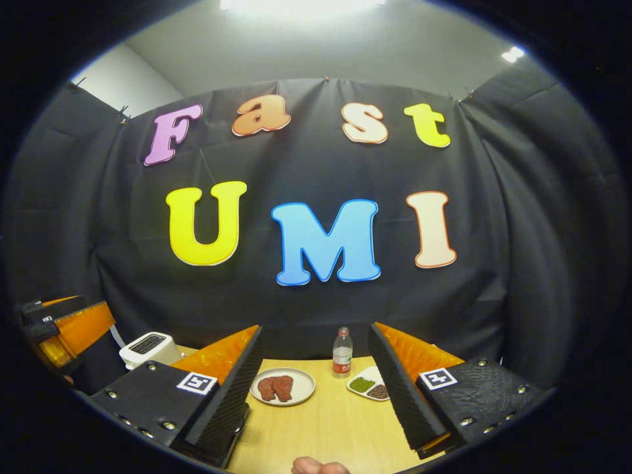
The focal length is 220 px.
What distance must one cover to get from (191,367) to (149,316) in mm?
795

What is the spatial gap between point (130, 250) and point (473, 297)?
1.298 meters

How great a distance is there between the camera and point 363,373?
531 millimetres

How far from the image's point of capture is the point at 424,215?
2.158 feet

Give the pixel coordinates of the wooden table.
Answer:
(323, 428)

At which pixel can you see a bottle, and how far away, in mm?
(342, 353), 540 mm

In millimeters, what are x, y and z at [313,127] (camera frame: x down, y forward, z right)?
(-444, 663, -8)

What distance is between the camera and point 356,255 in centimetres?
66.7

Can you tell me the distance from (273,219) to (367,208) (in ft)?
1.003

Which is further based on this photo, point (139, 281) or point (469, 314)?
point (469, 314)

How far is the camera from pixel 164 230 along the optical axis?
1.983 ft

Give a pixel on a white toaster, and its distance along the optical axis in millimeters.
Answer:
[148, 348], 375 millimeters

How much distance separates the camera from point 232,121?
2.163 feet

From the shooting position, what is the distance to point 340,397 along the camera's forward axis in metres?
0.438

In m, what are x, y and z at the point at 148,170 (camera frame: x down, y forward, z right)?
(-0.307, 0.601, -0.659)

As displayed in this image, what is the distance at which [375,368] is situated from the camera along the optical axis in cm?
54.4

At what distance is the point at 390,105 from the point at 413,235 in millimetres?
600

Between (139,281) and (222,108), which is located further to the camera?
(222,108)

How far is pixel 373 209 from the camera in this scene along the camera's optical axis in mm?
665
